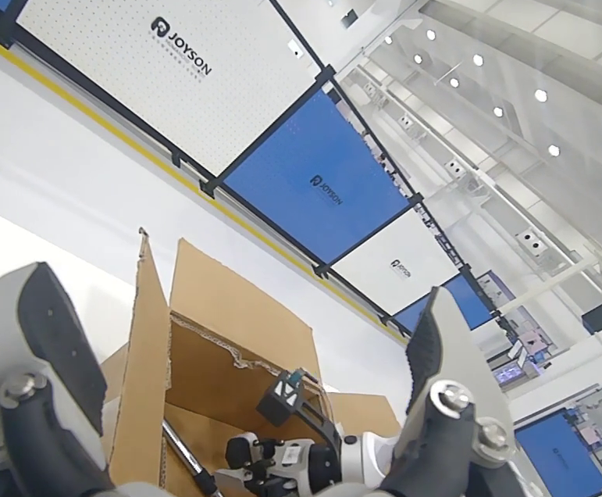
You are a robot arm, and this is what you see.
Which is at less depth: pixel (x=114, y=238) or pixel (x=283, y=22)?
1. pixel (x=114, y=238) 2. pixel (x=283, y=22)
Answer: 1. pixel (x=114, y=238)
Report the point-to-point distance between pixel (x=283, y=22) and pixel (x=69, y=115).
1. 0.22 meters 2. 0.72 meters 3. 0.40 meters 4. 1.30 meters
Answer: 4. 1.30 meters
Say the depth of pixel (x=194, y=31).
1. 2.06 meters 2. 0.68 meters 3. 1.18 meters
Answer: 1. 2.06 meters
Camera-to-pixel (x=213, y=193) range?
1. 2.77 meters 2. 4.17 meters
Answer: 1. 2.77 meters
